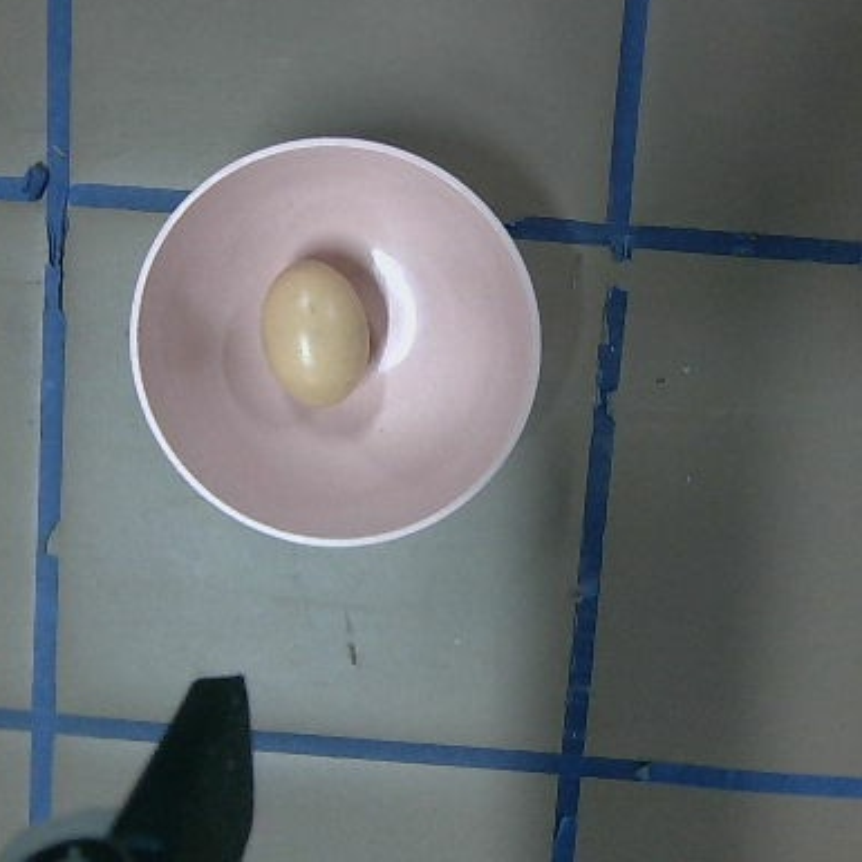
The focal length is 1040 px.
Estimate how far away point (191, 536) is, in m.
0.456
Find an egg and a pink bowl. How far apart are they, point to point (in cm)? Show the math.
Egg: at (316, 319), depth ≈ 40.2 cm
Pink bowl: at (370, 469), depth ≈ 42.4 cm
Offset across the image ≈ 6.4 cm
Depth offset = 42.4 − 40.2 = 2.2 cm
Straight-line distance = √(offset across the image² + depth offset²) = √(6.4² + 2.2²) = 6.8 cm
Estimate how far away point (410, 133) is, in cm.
43.2
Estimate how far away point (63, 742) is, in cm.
46.9
